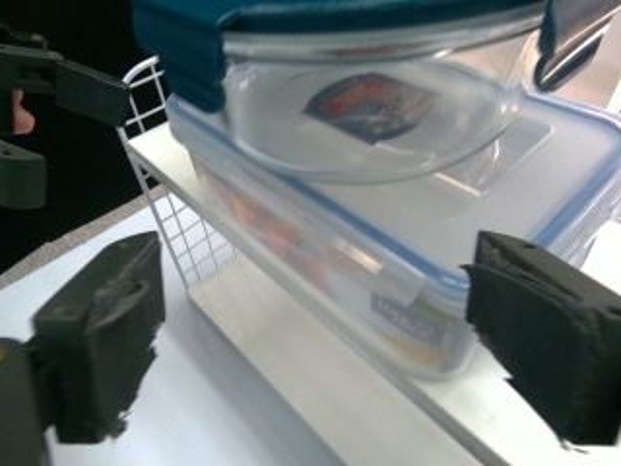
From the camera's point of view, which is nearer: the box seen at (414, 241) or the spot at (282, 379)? Of the two, the box seen at (414, 241) and the spot at (282, 379), the one nearest the camera is the box seen at (414, 241).
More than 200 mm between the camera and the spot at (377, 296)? No
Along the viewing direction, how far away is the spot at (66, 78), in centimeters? Along the camera's viewing axis, the spot at (66, 78) is 21.6 cm out.
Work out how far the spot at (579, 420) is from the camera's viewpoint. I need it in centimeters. Measured from the camera, the spot at (579, 420) is 7.4 cm away.
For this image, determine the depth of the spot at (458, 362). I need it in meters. The distance between the lens and the spot at (458, 362) is 0.164 m.
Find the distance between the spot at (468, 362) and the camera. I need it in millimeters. Relative to the camera, the spot at (468, 362) sits at a depth of 168 mm.
